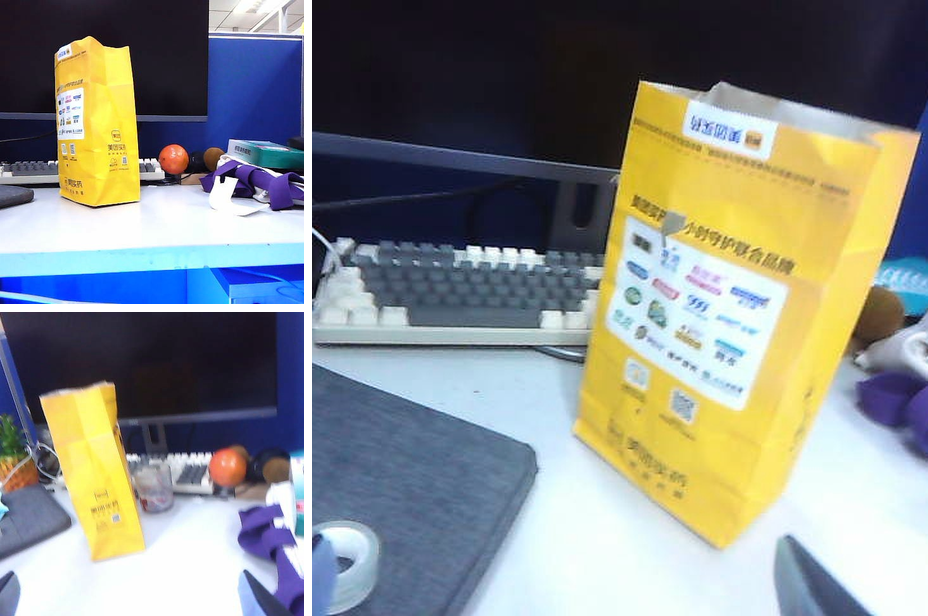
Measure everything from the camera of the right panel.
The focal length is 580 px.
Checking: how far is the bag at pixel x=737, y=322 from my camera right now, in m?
0.334 m.
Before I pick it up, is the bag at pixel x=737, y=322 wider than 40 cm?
No.
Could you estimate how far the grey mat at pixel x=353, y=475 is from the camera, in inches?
14.7 in.
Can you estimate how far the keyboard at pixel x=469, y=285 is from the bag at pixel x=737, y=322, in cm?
32.5 cm.
